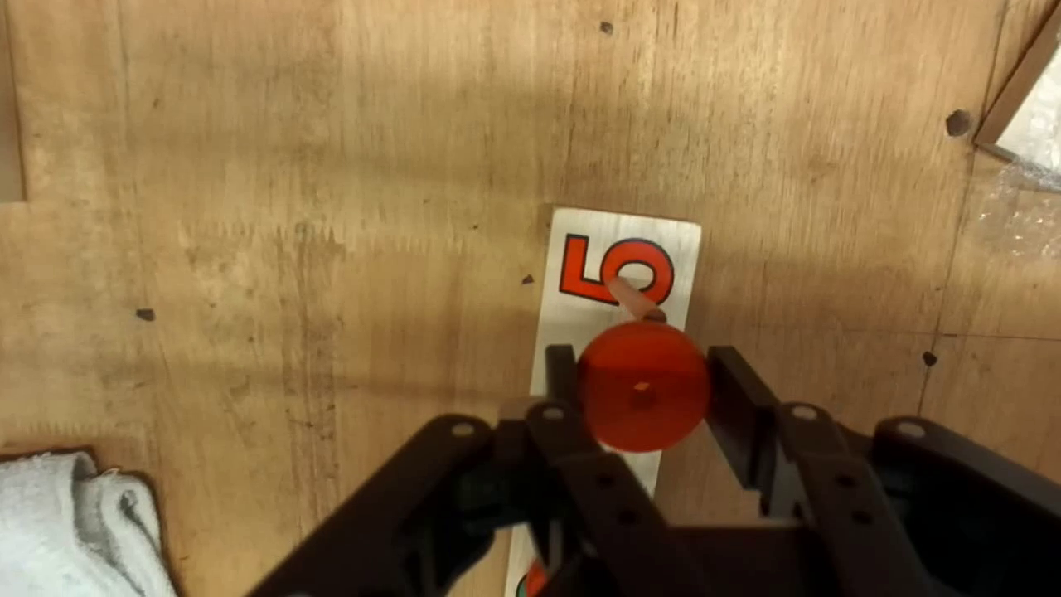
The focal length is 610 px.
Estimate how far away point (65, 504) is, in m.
0.22
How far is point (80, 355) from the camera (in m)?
0.23
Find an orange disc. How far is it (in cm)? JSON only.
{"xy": [643, 356], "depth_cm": 16.0}
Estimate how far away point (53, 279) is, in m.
0.22
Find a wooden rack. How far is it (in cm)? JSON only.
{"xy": [573, 322], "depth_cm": 23.1}
